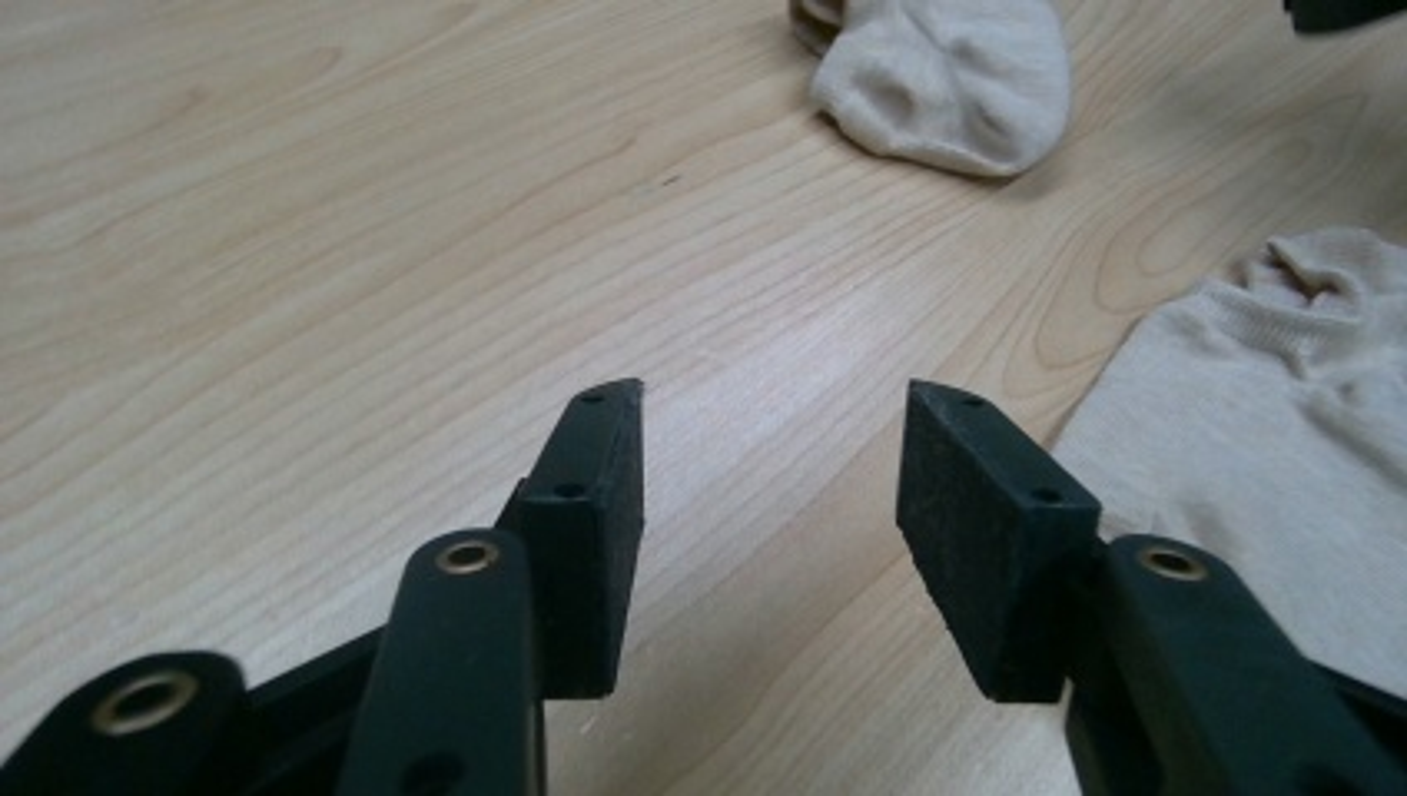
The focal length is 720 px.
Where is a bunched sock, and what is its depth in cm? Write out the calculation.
Pixel: (944, 74)
Opposite edges: (811, 89), (1070, 89)
Size in pixels = 1070 - 811 = 259 px
Actual size ≈ 7.7 cm
Depth = focal length * actual size / size in pixels = 720 * 7.7 / 259 = 21.4 cm
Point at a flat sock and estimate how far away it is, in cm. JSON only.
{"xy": [1262, 482], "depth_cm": 16.4}
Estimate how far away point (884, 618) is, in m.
0.141
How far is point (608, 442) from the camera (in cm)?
8.5
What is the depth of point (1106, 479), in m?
0.162
